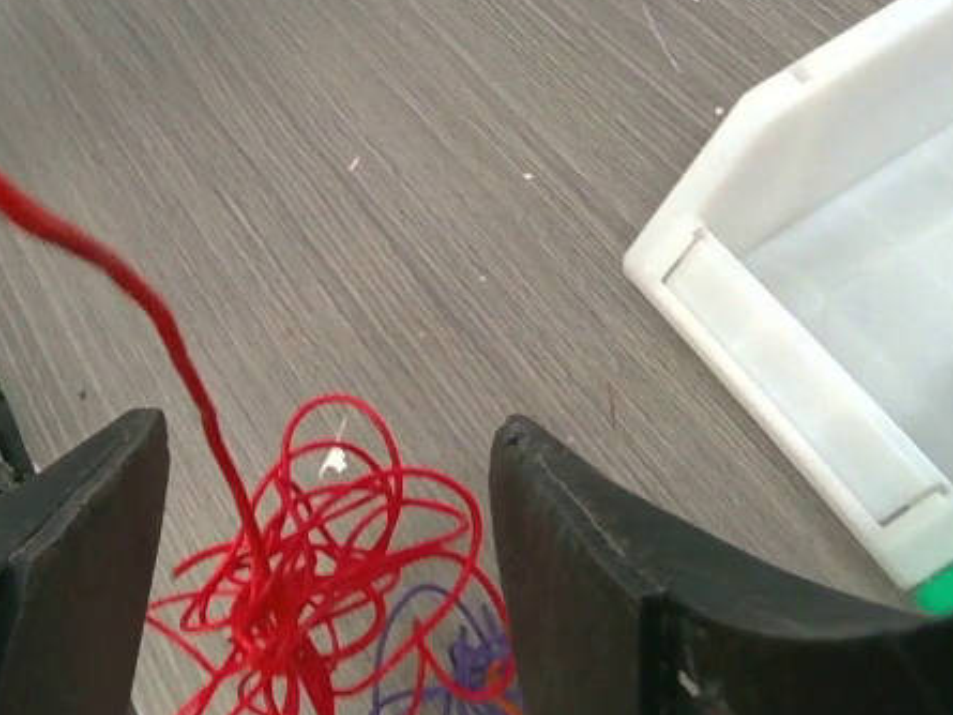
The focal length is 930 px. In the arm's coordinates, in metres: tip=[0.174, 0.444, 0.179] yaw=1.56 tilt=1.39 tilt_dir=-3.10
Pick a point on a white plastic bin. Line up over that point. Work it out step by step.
White plastic bin: at (947, 247)
Going straight down, the gripper lands at: (461, 628)
Error right in the image ≈ 0.165 m
Error up in the image ≈ 0.107 m
Image right, in the arm's axes = (cos(yaw), sin(yaw)) = (cos(1.56), sin(1.56)) = (0.011, 1.000)
Image up, in the arm's axes = (-sin(yaw), cos(yaw)) = (-1.000, 0.011)
Move = error right × image right + error up × image up = 0.165 × (0.011, 1.000) + 0.107 × (-1.000, 0.011) = (-0.105, 0.166) m
New position = tip + move = (0.174, 0.444) + (-0.105, 0.166) = (0.069, 0.610) m
Length of the move = √((-0.105)² + 0.166²) = 0.196 m
Lined up already (within 0.02 m)? 0.196 ≥ 0.02, so no
